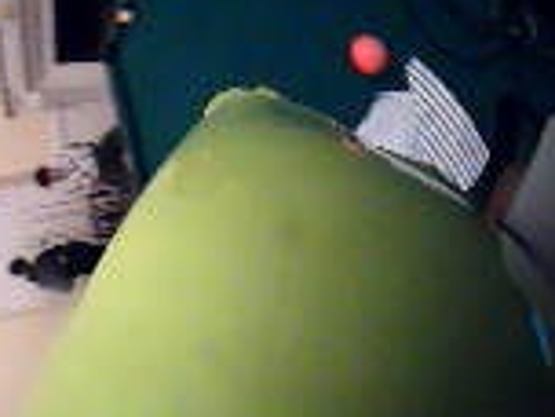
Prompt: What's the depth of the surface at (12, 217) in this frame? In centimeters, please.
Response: Looks like 208.1 cm.

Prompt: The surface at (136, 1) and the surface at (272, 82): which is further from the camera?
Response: The surface at (136, 1), it's more distant.

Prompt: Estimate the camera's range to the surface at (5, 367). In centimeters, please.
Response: Somewhere near 143.1 cm.

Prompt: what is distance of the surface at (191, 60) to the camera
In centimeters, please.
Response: About 76.5 cm.

